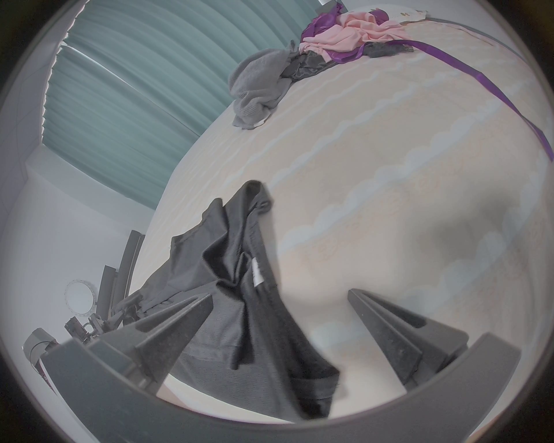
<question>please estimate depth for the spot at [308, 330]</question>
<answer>8.2 cm</answer>
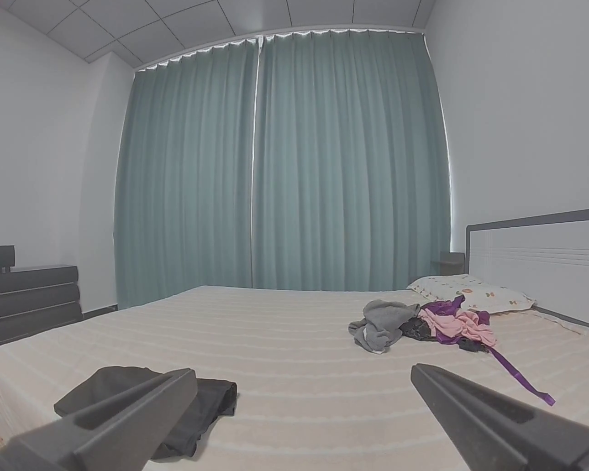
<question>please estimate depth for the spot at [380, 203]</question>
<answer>188.2 cm</answer>
